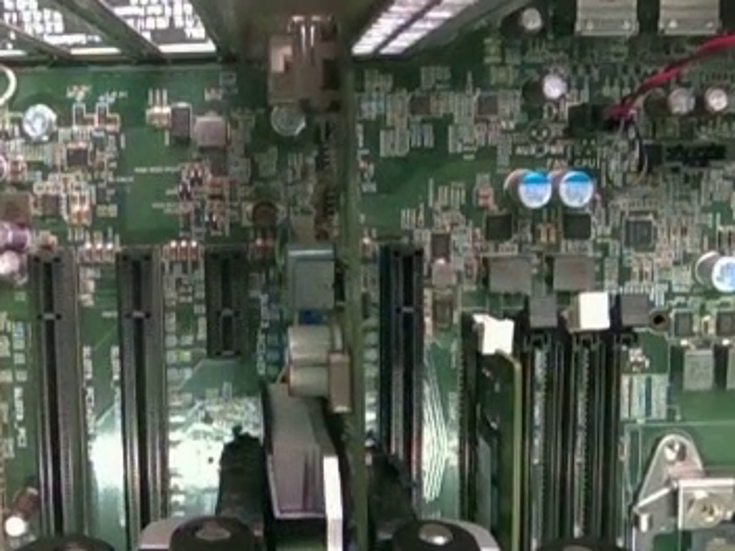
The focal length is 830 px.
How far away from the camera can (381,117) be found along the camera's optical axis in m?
0.192

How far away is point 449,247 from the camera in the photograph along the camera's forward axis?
0.652 feet

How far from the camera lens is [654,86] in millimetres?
176

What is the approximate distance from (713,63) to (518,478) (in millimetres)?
106

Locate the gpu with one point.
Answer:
(307, 468)

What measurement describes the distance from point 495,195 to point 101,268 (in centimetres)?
9.5

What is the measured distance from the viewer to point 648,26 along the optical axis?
0.185 meters

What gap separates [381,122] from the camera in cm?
19.3

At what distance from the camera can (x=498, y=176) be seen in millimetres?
198

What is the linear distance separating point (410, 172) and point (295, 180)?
2.7cm

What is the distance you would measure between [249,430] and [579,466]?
80 millimetres

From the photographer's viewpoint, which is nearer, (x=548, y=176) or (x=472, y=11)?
(x=472, y=11)

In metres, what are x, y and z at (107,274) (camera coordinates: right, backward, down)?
(-0.062, -0.190, 0.000)

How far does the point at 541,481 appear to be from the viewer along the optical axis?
20.9 centimetres

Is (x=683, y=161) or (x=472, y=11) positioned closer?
(x=472, y=11)

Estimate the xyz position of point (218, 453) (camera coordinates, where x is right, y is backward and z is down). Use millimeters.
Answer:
(-36, -200, 43)

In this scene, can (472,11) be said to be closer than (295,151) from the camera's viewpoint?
Yes

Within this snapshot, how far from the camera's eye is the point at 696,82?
0.197 metres

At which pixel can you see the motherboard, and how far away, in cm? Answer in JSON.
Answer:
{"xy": [168, 184], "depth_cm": 18.9}
